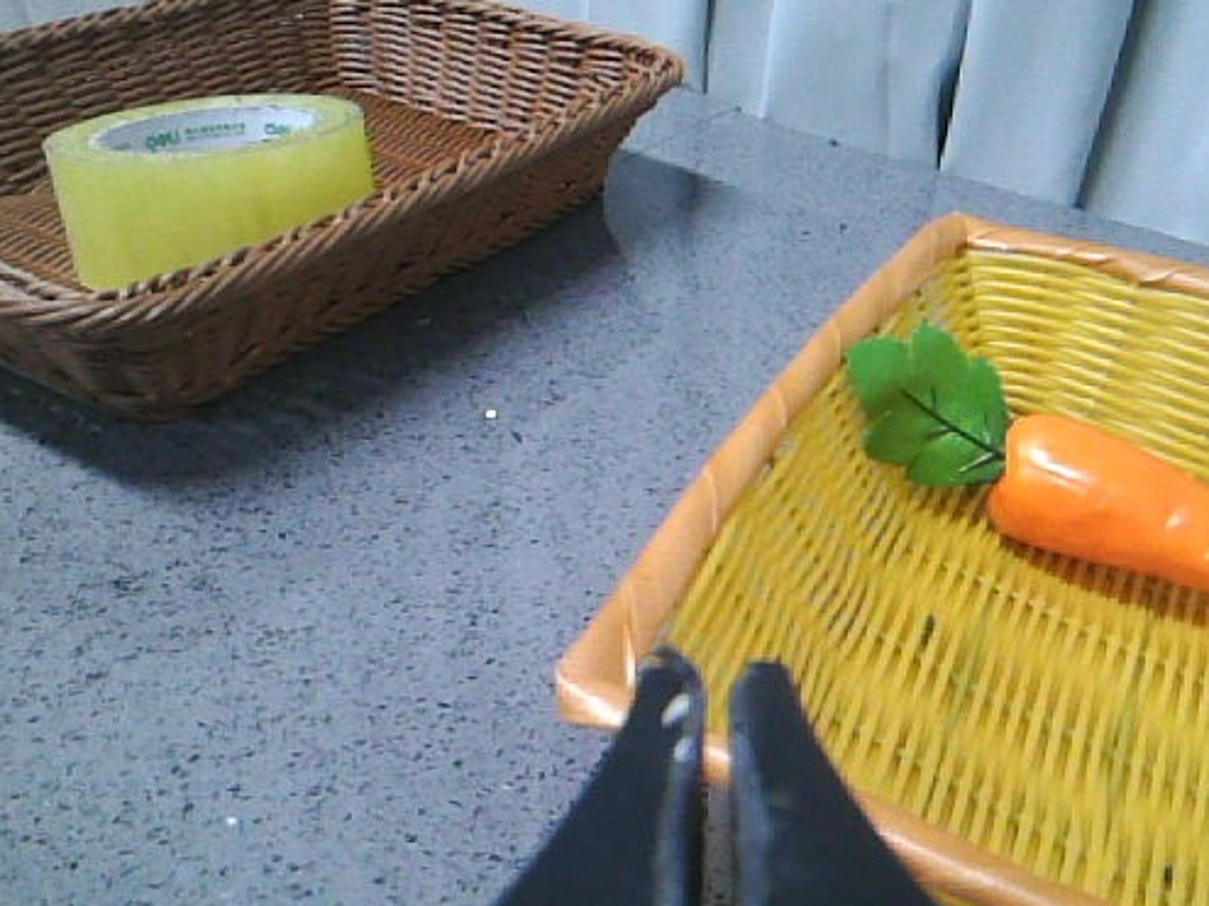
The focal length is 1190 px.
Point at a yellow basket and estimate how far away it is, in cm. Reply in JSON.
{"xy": [1161, 797], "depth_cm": 29.9}
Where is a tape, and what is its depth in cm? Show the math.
Location: (167, 186)
Opposite edges: (63, 213), (365, 135)
Size in pixels = √((365 − 63)² + (213 − 135)²) = 312 px
Real size ≈ 10.6 cm
Depth = focal length × real size / size in pixels = 1190 × 10.6 / 312 = 40.4 cm
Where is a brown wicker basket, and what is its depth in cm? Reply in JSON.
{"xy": [504, 108], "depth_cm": 62.1}
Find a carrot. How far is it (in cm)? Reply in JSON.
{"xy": [1078, 492], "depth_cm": 35.2}
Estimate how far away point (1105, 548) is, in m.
0.352
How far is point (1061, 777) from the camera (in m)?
0.303
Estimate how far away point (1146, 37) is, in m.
0.585
